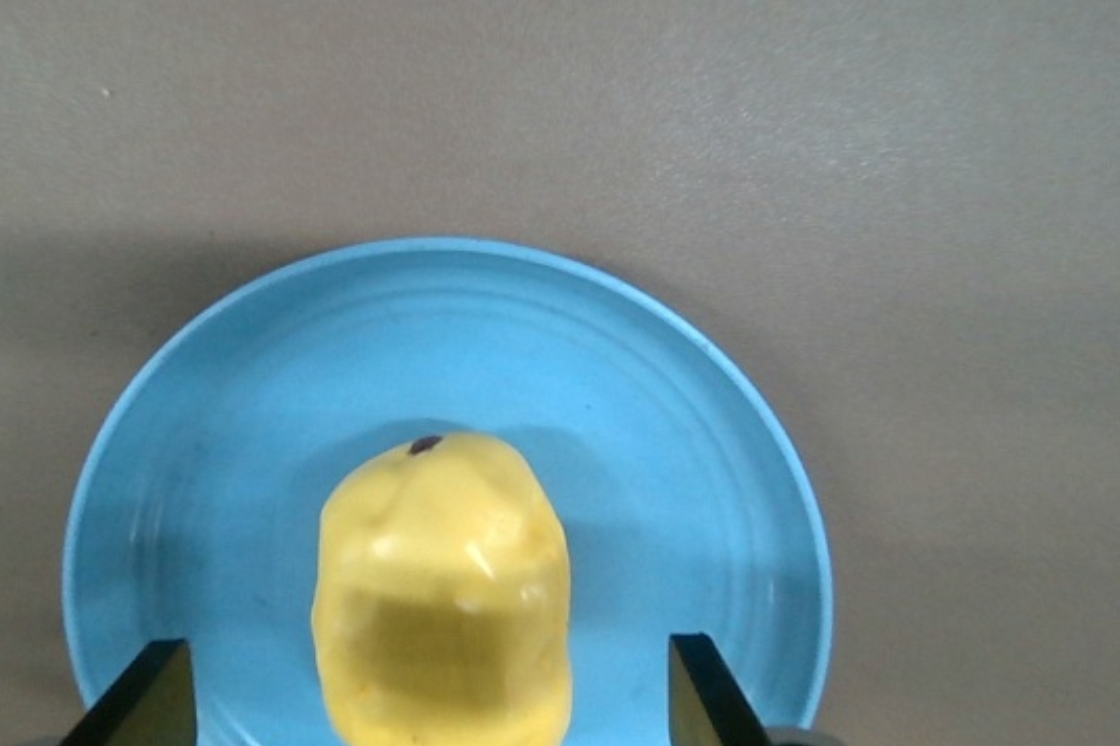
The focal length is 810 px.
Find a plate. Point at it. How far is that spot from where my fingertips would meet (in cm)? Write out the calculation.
Where the fingertips would meet: pixel (432, 657), depth ≈ 16.4 cm
Plate: pixel (358, 350), depth ≈ 20.4 cm
Forward = object depth - fingertip depth = 20.4 - 16.4 = 4.0 cm
Right of the fingertips ≈ -2.1 cm
Down from the fingertips ≈ -6.3 cm
Straight-line distance = √(forward² + right² + down²) = √(4.0² + (-2.1)² + (-6.3)²) = 7.8 cm
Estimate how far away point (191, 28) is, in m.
0.20
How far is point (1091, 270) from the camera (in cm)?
20.4
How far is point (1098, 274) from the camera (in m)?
0.20
